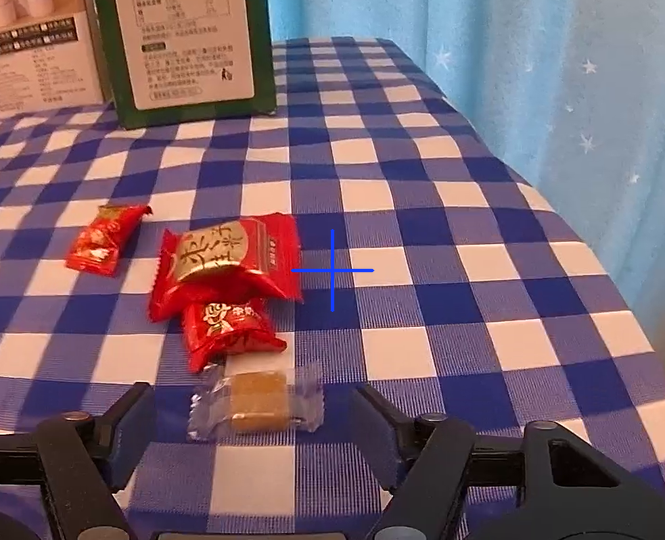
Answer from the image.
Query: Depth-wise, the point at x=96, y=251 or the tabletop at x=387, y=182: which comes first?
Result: The point at x=96, y=251.
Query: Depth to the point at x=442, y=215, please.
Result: 27.3 centimetres.
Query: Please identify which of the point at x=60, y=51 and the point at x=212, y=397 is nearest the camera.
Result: The point at x=212, y=397.
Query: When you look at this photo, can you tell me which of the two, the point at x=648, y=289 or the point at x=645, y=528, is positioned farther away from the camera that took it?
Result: The point at x=648, y=289.
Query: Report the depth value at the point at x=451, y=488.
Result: 7.1 centimetres.
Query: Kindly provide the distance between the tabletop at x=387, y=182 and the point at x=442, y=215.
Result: 4.1 centimetres.
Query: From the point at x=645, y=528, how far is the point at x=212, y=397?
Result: 15.2 centimetres.
